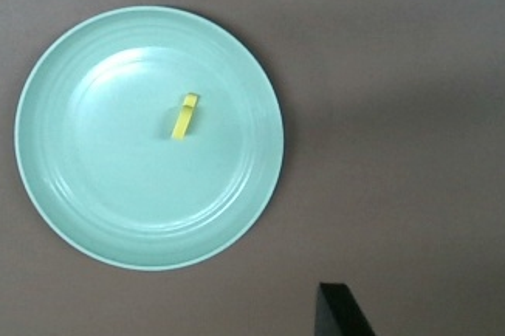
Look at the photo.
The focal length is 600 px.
[request] Do the fingers need to come up or go down in the wrist cam's view to aim at the thin yellow letter at (x=186, y=115)?
[reply] Up.
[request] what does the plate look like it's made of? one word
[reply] Plastic
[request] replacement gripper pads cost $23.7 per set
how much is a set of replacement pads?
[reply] $23.7 per set
[request] Tell me if the tool tip is pointed at the green plate at (x=98, y=172) with no more than 0.04 m of miss. True or false?
[reply] False.
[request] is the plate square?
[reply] No, it's round
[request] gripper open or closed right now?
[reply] Can't tell from this view
